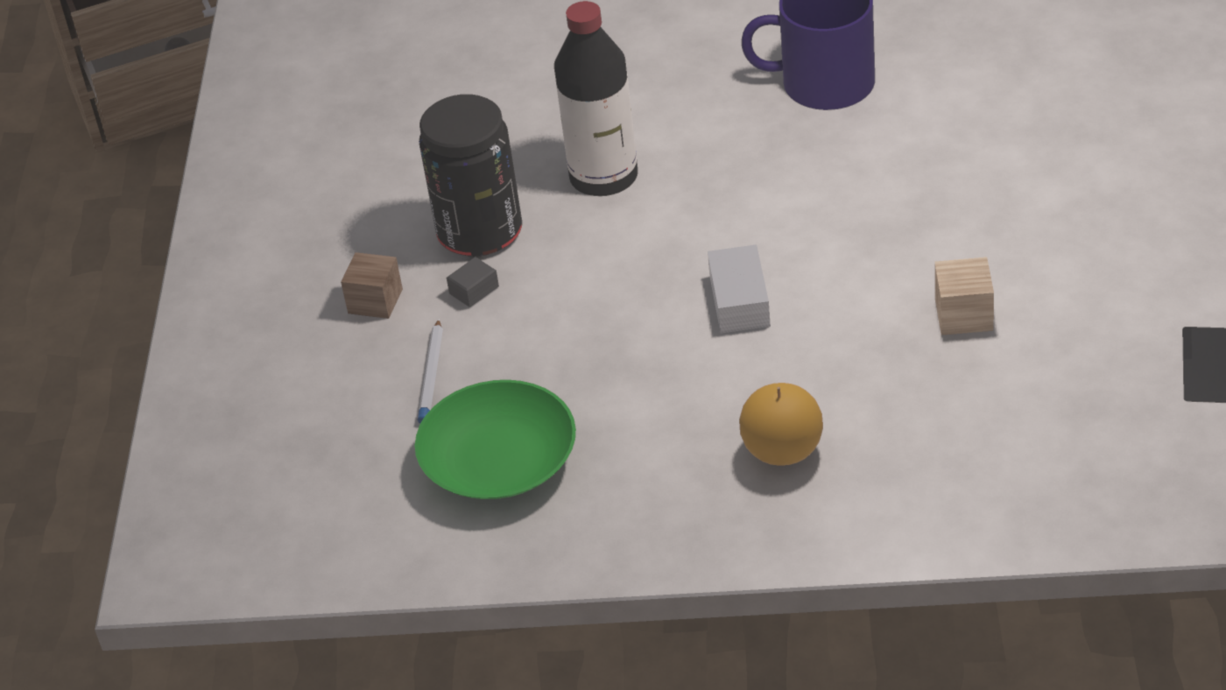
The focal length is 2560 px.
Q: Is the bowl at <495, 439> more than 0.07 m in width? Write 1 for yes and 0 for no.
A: 1
